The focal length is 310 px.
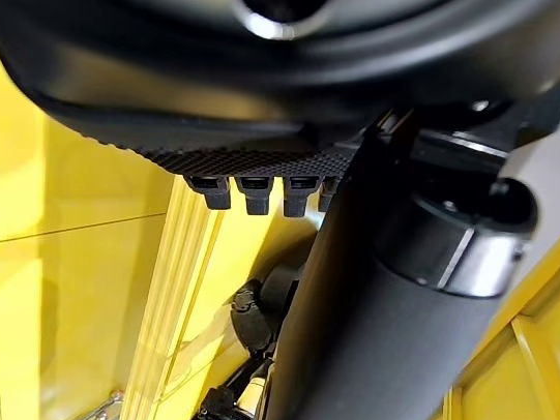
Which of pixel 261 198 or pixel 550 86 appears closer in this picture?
pixel 550 86

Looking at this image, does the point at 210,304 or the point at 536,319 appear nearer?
the point at 210,304

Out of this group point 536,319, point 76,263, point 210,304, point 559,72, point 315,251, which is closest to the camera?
point 559,72

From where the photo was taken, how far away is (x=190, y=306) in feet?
1.023

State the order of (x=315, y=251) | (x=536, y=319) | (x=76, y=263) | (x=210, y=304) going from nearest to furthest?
(x=315, y=251) → (x=210, y=304) → (x=536, y=319) → (x=76, y=263)

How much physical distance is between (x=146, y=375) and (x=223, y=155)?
36.3cm

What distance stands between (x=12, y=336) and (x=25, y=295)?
106 millimetres

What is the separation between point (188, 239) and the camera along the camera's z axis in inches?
11.04

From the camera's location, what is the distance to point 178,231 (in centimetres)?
28.5

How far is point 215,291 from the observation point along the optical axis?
34.1 cm

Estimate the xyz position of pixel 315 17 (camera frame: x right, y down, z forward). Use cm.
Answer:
(0.4, -2.4, 4.1)

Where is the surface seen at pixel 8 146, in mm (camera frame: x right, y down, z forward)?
(-404, -94, 474)

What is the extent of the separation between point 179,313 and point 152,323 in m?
0.047

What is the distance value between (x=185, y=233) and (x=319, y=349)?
0.779ft

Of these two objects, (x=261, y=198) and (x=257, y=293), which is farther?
(x=257, y=293)

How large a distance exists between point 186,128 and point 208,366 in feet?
1.573

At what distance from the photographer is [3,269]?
54.5 centimetres

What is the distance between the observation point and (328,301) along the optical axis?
0.061 metres

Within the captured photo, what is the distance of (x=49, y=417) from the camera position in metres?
0.818

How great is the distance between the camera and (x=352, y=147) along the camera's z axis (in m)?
0.084

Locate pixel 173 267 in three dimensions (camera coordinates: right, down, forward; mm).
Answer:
(-102, 56, 297)

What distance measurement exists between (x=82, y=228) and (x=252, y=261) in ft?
1.497

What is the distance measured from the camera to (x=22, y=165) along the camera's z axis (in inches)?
19.68
